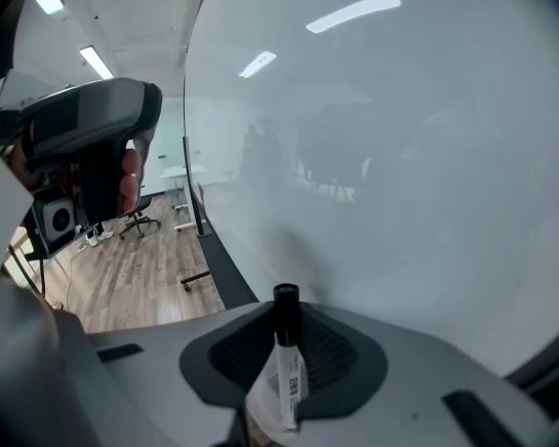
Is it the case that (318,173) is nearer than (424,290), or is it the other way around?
(424,290)

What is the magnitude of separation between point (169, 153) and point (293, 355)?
15.551 ft

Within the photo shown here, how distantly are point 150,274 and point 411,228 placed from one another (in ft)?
7.384

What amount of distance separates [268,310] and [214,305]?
4.750 feet

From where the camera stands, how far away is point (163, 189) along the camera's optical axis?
3.633m

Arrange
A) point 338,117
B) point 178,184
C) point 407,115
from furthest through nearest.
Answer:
point 178,184, point 338,117, point 407,115

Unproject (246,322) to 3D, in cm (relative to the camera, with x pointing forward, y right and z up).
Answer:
(7.7, -1.9, -5.6)

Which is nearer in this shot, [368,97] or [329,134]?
[368,97]

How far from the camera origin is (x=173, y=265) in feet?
5.429

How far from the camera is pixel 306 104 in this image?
0.240 ft

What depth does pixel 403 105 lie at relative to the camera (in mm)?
37

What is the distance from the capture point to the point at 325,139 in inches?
2.75

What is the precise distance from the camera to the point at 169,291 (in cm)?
133.5

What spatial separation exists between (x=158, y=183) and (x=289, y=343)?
4.851 meters

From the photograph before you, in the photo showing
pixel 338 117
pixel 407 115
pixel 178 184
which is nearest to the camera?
pixel 407 115

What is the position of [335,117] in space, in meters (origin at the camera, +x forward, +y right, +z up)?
(0.062, 0.026, 0.050)

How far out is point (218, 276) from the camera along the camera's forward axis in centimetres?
29.6

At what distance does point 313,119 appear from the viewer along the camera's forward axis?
0.237 feet

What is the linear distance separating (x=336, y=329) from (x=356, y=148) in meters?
0.084

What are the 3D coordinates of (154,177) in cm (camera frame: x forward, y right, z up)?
(339.3, -330.7, 122.0)

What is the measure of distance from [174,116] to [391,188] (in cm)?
488.3

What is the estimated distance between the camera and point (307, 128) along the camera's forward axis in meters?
0.077

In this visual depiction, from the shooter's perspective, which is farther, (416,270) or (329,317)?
(329,317)
